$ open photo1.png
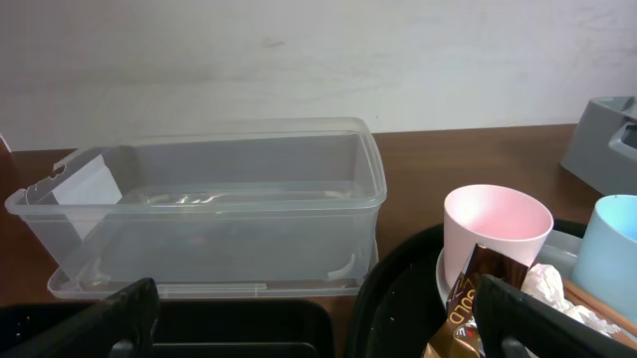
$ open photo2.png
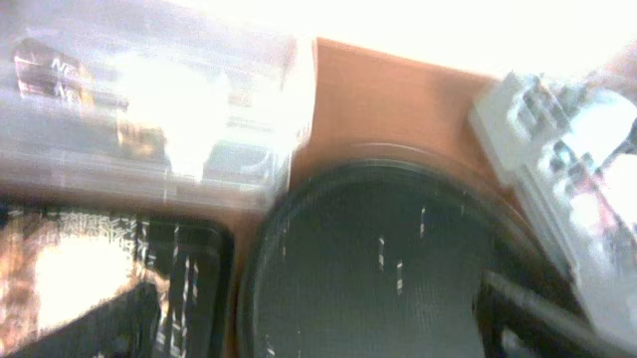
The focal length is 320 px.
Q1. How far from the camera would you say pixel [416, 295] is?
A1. Around 314 mm.

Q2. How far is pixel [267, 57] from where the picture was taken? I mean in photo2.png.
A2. Around 410 mm.

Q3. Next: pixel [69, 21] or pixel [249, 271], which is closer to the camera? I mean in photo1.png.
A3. Looks like pixel [249, 271].

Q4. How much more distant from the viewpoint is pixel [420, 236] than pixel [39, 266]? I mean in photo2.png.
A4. 128 mm.

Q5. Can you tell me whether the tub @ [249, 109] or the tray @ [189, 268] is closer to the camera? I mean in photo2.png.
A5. Looks like the tray.

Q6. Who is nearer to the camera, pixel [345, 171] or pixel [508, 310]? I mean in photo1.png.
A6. Pixel [508, 310] is nearer.

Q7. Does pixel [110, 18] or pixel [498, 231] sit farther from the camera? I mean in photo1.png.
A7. Pixel [110, 18] is deeper.

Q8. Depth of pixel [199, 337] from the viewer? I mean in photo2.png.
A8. Looks like 240 mm.

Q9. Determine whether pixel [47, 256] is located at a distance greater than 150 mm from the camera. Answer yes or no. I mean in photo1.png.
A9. Yes

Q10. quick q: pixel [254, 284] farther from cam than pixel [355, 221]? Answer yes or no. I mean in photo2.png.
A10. No

